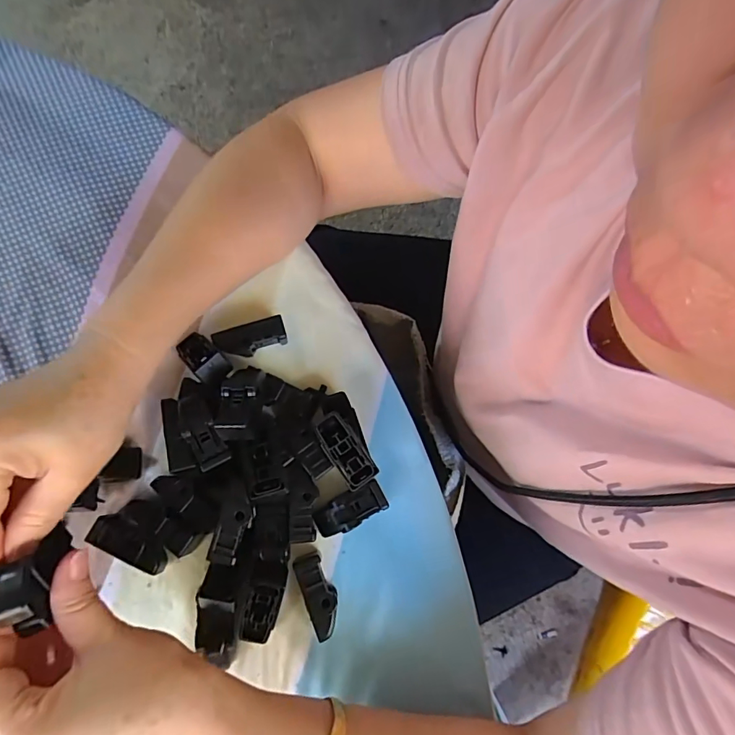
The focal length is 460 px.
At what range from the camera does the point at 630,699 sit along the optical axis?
0.22 m

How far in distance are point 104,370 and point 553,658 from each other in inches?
47.60

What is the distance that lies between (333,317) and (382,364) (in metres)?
0.05

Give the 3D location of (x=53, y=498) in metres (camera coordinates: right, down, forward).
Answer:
(-0.155, 0.064, 0.228)

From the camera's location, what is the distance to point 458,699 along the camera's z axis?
29.1 cm

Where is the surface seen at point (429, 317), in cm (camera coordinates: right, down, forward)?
(8.4, -6.8, 62.8)

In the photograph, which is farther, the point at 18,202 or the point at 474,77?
the point at 18,202

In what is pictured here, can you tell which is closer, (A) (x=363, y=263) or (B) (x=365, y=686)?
(B) (x=365, y=686)

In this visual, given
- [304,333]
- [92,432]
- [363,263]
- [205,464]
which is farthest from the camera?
[363,263]

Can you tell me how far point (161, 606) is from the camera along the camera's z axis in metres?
0.30

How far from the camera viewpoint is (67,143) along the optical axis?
1.204 feet

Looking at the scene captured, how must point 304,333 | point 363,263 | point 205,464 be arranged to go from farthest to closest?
point 363,263 → point 304,333 → point 205,464

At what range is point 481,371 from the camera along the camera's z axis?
33.6 centimetres

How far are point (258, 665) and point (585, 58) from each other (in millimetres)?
376

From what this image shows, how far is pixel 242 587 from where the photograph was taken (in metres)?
0.28

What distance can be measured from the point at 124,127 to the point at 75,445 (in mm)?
278

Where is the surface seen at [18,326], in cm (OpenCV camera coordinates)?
(-25.3, -3.0, 33.4)

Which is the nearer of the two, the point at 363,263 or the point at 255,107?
the point at 363,263

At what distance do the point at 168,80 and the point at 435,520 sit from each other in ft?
4.98

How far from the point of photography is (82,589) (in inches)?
8.92

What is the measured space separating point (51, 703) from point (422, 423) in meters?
0.36

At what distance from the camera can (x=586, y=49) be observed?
0.673ft

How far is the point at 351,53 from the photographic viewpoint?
1366 millimetres
